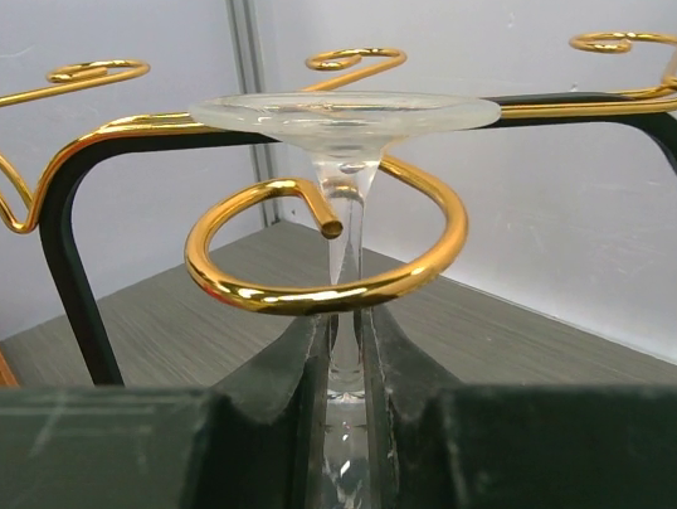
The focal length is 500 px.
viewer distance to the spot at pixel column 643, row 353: 46 cm.
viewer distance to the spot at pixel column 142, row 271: 72 cm.
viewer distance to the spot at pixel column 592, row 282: 50 cm.
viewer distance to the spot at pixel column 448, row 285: 60 cm.
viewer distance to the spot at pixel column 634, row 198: 44 cm.
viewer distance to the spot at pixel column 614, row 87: 42 cm.
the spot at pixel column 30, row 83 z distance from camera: 57 cm.
